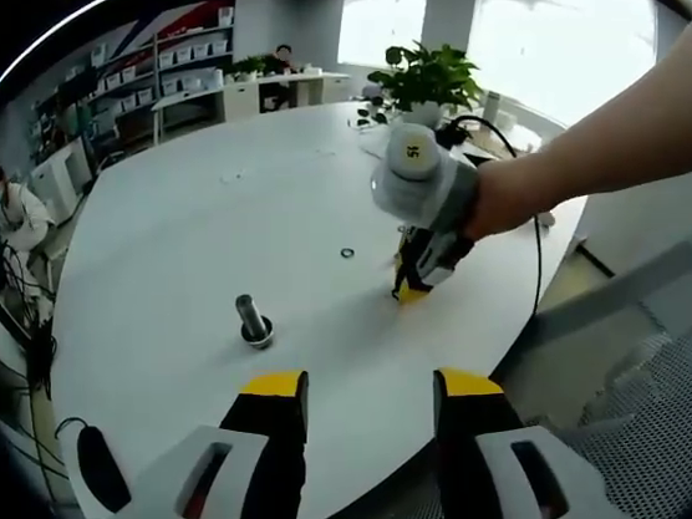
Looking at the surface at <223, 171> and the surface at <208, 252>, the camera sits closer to the surface at <208, 252>.
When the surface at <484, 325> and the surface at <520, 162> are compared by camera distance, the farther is the surface at <484, 325>.
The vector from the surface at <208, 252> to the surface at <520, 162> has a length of 0.413 m.
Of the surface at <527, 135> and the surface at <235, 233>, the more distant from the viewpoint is the surface at <527, 135>.
